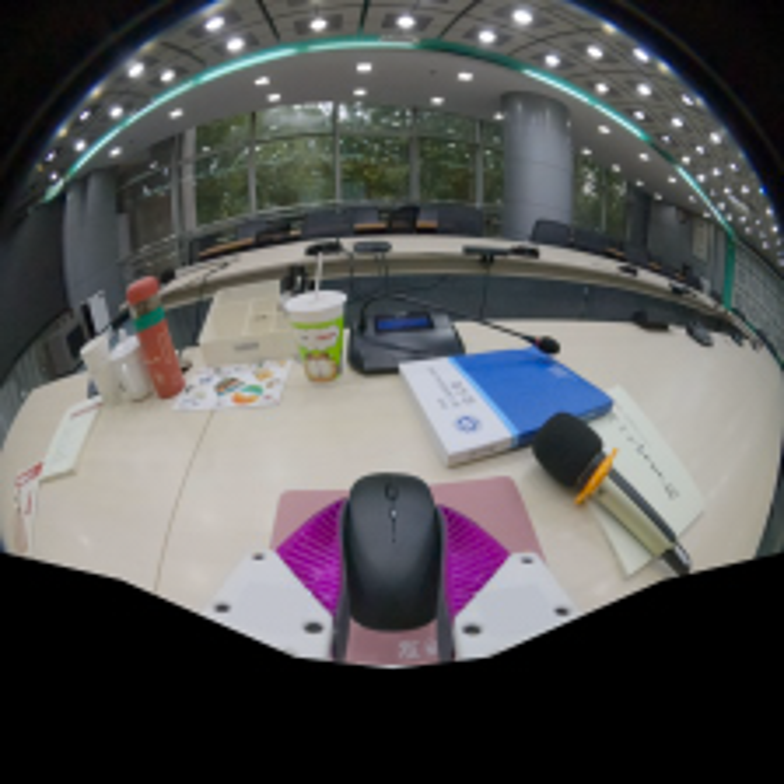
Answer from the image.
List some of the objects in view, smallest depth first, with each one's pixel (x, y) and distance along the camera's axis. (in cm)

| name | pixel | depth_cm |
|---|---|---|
| black conference microphone | [568, 449] | 27.7 |
| red thermos bottle | [145, 306] | 36.4 |
| blue and white book | [488, 404] | 39.7 |
| green and white cup | [316, 320] | 40.9 |
| colorful sticker sheet | [229, 386] | 48.1 |
| black conference microphone | [547, 344] | 48.6 |
| beige storage box | [246, 323] | 55.3 |

